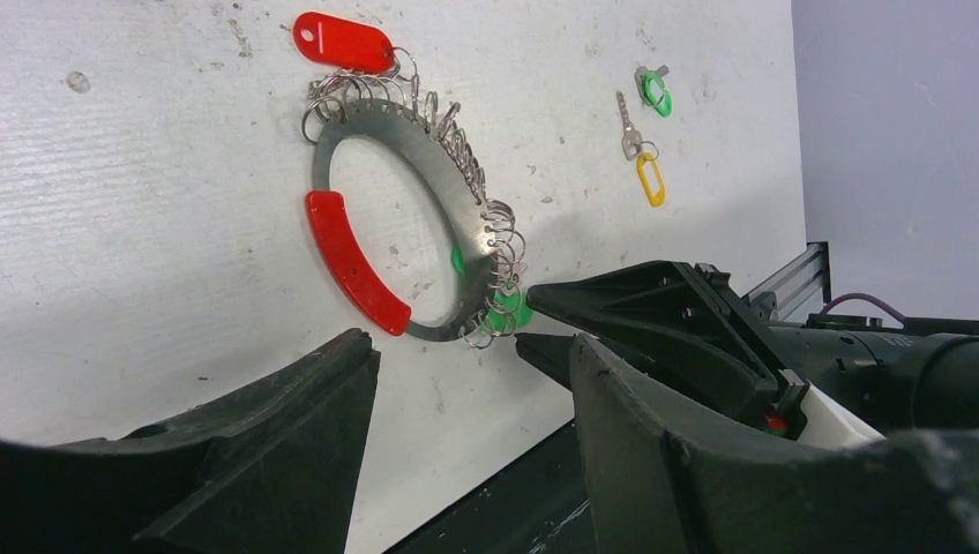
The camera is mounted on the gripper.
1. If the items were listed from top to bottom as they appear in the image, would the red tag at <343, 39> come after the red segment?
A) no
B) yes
A) no
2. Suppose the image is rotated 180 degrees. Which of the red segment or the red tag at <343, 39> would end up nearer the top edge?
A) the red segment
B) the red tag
A) the red segment
